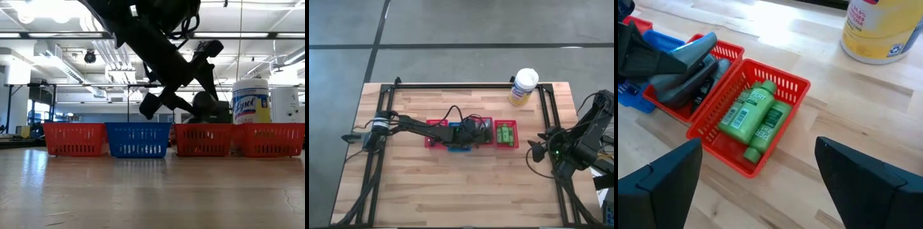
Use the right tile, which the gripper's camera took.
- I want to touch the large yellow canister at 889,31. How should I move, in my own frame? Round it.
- Right: 19 cm; up: 6 cm; forward: 20 cm
